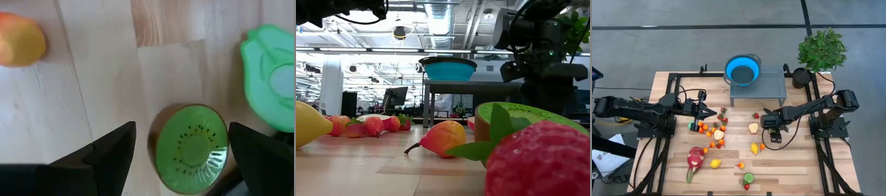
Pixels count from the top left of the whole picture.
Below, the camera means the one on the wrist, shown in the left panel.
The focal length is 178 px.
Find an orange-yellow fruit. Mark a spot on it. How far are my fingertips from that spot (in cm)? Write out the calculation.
Where the fingertips would meet: at (183, 128), depth ~ 10.9 cm
Orange-yellow fruit: at (16, 40), depth ~ 9.2 cm
Ahead = object depth - fingertip depth = 9.2 - 10.9 = -1.7 cm
Right of the fingertips ~ -8.9 cm
Down from the fingertips ~ -4.9 cm
Total distance = sqrt(ahead**2 + right**2 + down**2) = sqrt((-1.7)**2 + (-8.9)**2 + (-4.9)**2) = 10.3 cm
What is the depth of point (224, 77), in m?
0.12
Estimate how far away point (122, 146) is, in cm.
8.3
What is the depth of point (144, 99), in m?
0.12
